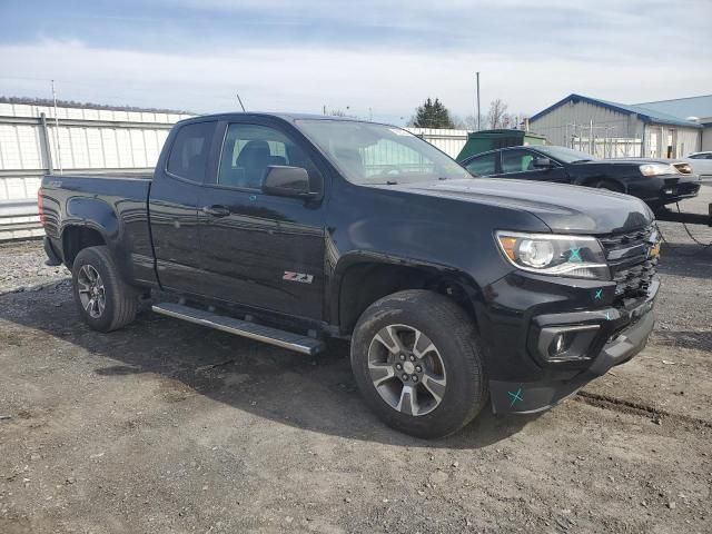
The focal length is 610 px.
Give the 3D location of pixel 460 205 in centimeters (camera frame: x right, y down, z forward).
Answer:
(58, -34, 338)

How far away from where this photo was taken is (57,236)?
6090 millimetres

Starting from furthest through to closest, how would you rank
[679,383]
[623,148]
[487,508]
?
1. [623,148]
2. [679,383]
3. [487,508]

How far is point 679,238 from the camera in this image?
10.3 m

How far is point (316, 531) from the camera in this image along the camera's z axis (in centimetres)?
275

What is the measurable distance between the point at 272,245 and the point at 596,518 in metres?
2.54

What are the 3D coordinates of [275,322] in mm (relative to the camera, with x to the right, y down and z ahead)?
(-580, 396, 4359)

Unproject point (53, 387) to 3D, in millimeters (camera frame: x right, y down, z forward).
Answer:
(-2263, 904, 4543)

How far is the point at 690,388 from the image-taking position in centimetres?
412

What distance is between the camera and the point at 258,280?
4.32 meters

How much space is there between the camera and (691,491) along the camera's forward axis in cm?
296

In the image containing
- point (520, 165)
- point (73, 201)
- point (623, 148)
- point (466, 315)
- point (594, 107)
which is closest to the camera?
point (466, 315)

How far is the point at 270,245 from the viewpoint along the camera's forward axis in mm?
4172

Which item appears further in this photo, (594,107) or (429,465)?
(594,107)

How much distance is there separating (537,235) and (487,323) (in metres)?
0.53

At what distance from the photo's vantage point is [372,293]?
13.0ft

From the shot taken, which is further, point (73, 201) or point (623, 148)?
point (623, 148)

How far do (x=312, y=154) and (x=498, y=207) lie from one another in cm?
141

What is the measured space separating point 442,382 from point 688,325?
3.26 m

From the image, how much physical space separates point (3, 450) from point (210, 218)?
6.56 ft

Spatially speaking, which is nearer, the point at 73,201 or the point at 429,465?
the point at 429,465

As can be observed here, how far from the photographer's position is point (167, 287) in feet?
16.8

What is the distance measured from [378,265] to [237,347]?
2.08m
